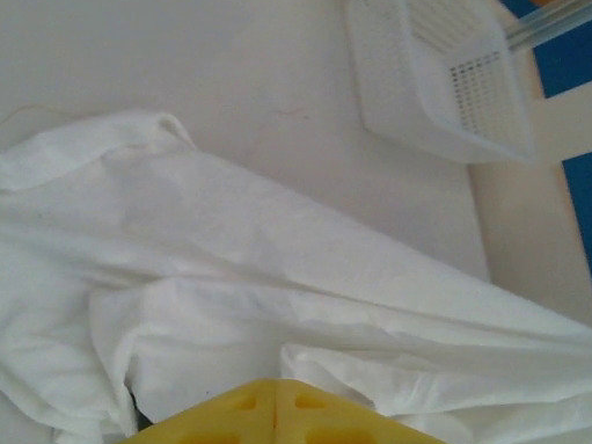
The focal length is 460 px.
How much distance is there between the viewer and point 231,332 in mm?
301

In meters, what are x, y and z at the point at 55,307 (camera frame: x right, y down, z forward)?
(-0.153, 0.054, 0.277)

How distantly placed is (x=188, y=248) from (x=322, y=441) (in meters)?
0.26

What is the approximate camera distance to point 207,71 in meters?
0.43

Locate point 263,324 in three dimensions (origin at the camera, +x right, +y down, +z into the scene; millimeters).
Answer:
(-22, 67, 297)

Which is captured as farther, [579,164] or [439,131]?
[579,164]

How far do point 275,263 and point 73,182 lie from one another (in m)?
0.15

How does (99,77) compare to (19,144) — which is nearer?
(19,144)

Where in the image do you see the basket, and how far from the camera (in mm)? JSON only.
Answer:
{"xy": [443, 60], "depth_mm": 818}

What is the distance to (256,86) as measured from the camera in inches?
18.54

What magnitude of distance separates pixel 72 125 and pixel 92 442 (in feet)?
0.70

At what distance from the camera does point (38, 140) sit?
299mm

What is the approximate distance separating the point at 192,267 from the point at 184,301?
0.082 ft

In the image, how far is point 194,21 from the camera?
0.43 meters

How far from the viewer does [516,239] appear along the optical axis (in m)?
0.80

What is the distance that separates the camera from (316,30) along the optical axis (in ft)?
1.89

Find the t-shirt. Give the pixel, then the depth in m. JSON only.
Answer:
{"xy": [247, 247], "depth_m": 0.317}

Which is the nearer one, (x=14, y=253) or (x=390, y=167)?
(x=14, y=253)

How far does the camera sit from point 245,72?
18.24 inches
